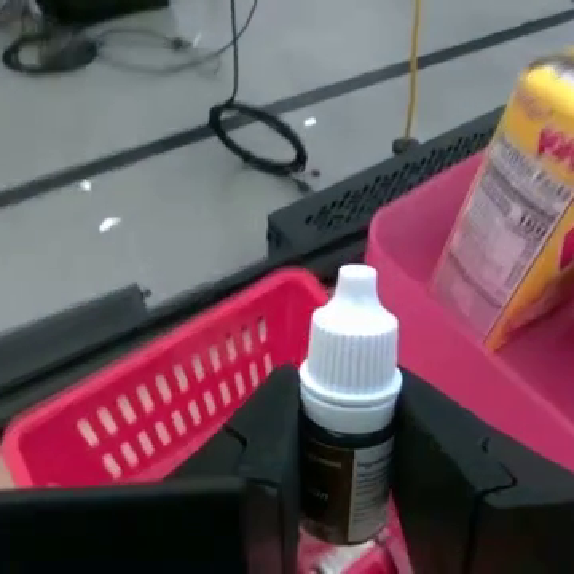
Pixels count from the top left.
(1) Find the distance between the white cap located at (x=351, y=380) and the camera.
Solution: About 0.085 meters
(2) To pick up the white cap located at (x=351, y=380), how wide is it across?
Solution: About 0.015 meters
(3) real length of the white cap located at (x=351, y=380)?
Solution: About 0.028 meters
